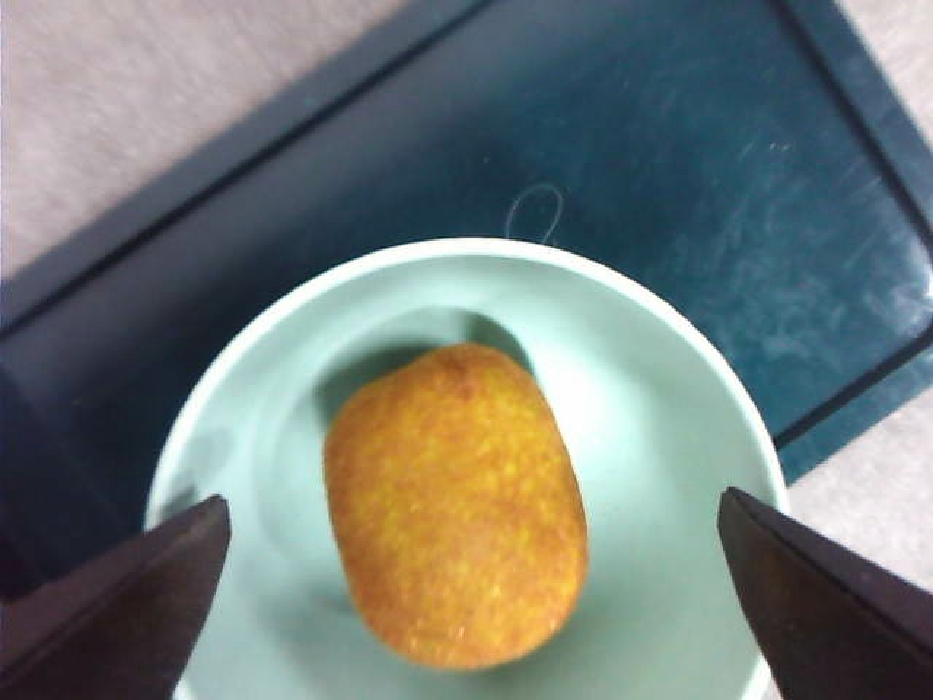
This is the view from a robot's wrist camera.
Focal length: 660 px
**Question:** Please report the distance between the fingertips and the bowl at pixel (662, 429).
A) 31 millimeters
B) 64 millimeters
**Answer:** B

